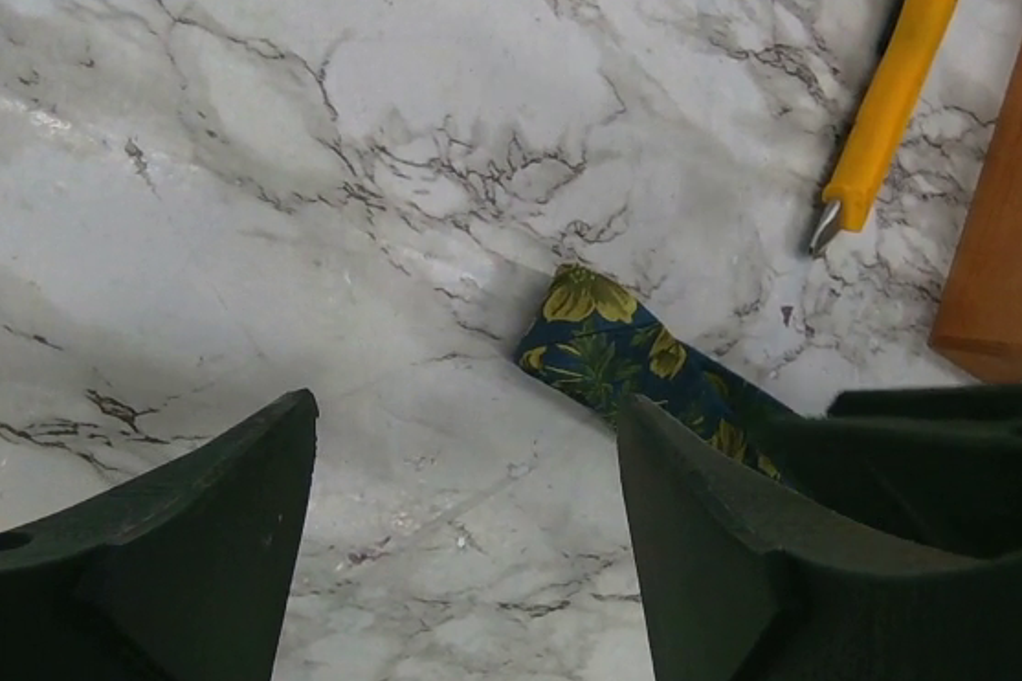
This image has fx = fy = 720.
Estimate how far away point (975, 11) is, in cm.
35.3
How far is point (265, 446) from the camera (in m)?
0.117
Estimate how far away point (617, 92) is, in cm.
25.9
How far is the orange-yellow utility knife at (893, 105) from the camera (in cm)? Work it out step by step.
Actual size ≈ 2.2 cm
Edge pixels: (867, 94), (913, 113)
Size in the image = √((913 − 867)² + (113 − 94)²) = 50 px
Depth = focal length × actual size ÷ size in the image = 720 × 2.2 ÷ 50 = 31.7 cm
